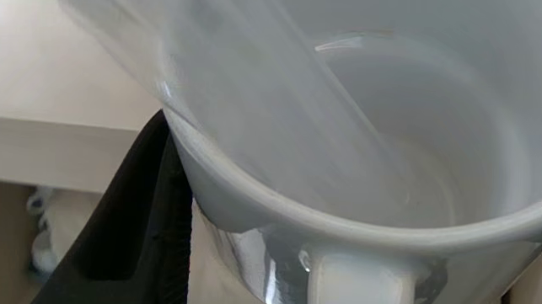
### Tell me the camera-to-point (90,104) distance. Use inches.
20.5 inches

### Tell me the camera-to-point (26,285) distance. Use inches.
39.5 inches

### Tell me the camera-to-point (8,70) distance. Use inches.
23.4 inches

